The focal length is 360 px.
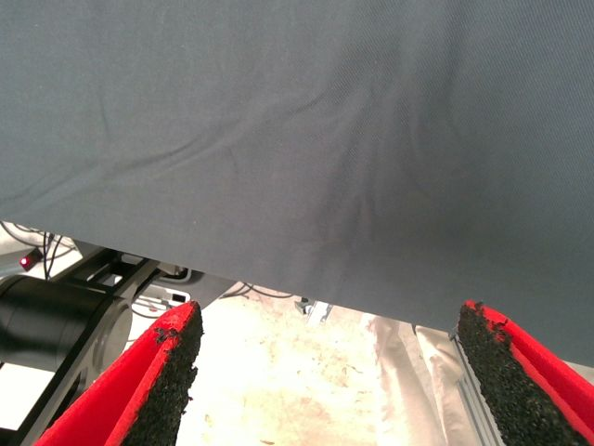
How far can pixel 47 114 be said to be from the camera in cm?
20.4

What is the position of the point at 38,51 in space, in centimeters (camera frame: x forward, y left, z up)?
(18.8, 13.9, 9.4)

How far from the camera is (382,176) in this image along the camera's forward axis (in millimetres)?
213

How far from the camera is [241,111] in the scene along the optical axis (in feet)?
0.652

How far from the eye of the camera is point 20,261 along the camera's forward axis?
134.3cm

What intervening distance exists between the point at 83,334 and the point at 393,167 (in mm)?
468

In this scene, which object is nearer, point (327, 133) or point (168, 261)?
point (327, 133)

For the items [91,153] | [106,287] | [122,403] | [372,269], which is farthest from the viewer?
[106,287]

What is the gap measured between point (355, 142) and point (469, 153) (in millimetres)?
65

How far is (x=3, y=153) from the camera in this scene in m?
0.217

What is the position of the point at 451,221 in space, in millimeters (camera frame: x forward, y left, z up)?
(224, -95, 5)

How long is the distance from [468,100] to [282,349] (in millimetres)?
1580

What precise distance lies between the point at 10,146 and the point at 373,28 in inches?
8.71

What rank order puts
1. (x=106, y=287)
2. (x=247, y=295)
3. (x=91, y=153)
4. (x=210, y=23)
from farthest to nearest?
(x=247, y=295)
(x=106, y=287)
(x=91, y=153)
(x=210, y=23)

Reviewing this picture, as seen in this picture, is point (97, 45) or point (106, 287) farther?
point (106, 287)

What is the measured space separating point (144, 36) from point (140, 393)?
0.182m

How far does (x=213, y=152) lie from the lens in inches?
8.34

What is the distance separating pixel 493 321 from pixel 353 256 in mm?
160

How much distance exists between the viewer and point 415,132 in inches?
7.83

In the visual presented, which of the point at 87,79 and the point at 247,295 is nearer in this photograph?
the point at 87,79

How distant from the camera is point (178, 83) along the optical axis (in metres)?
0.193

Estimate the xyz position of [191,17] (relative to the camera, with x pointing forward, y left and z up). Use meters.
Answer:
(0.177, 0.054, 0.106)

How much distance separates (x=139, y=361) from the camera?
72mm
